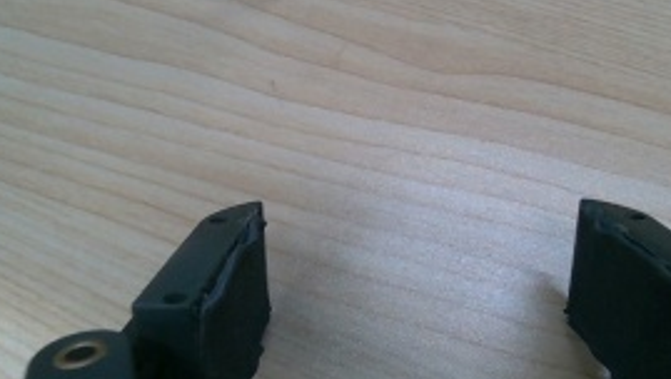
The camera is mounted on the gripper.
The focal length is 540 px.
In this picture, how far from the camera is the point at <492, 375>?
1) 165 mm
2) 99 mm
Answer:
2) 99 mm
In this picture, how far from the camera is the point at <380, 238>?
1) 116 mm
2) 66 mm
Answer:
1) 116 mm
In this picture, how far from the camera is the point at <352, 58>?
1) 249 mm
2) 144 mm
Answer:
2) 144 mm
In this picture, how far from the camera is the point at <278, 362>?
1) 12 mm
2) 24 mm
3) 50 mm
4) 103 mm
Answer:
4) 103 mm
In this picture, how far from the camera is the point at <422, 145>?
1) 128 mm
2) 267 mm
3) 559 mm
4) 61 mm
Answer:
1) 128 mm
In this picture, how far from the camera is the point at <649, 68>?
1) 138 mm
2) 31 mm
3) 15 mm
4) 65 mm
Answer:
1) 138 mm
